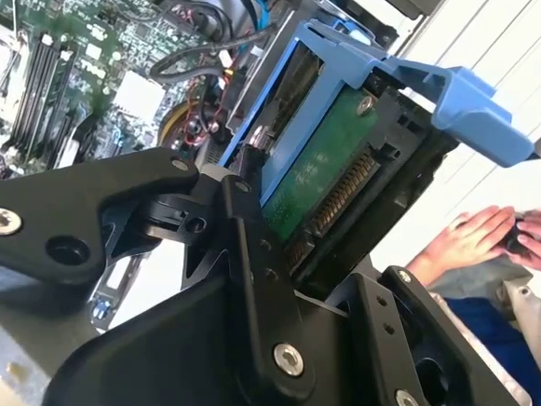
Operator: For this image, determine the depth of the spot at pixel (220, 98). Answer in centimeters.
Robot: 36.4 centimeters
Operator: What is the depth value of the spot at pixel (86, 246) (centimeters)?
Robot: 6.8 centimeters
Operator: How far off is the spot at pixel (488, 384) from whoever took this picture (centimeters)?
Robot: 9.2 centimeters
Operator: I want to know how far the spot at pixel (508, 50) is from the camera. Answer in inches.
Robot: 15.8 inches
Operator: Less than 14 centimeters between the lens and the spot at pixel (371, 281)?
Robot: yep
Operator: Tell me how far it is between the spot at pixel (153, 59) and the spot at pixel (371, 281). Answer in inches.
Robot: 14.2 inches
